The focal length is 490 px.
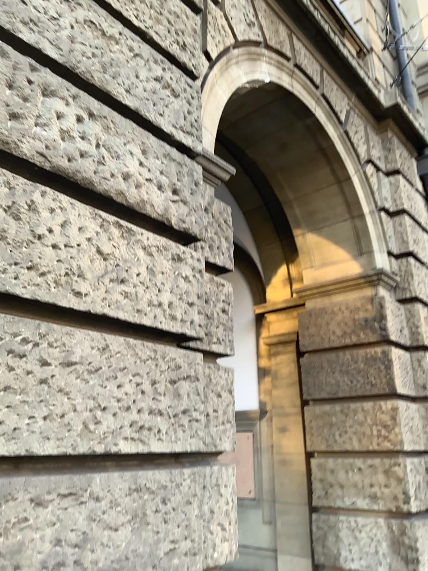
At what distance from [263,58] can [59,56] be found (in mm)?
2345

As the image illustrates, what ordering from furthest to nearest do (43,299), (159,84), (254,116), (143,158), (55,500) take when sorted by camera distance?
1. (254,116)
2. (159,84)
3. (143,158)
4. (43,299)
5. (55,500)

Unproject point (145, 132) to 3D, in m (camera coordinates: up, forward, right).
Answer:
(0.73, 2.34, -0.33)

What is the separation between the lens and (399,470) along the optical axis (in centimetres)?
448

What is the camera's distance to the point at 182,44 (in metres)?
2.79

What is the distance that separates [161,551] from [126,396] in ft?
1.97

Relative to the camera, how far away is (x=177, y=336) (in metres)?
2.23

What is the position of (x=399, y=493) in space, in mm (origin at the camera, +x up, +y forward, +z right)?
(-1881, 4474, 1679)

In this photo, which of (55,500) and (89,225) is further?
(89,225)

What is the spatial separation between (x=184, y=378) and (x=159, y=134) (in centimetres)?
119

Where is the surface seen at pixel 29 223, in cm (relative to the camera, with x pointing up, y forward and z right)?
(22, 173, -65)

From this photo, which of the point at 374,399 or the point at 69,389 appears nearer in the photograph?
the point at 69,389

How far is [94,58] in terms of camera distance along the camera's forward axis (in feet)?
7.10

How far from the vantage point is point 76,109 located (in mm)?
2018

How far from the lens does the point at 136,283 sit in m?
2.08

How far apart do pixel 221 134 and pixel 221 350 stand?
2875mm

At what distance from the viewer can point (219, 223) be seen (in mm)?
2926

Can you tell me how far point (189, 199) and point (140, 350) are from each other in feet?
2.84

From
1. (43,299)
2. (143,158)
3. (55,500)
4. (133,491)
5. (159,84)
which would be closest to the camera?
(55,500)

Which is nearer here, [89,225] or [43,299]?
[43,299]

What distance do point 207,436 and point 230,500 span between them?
1.58ft

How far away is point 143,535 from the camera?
185 centimetres

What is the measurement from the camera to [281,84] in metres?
4.17
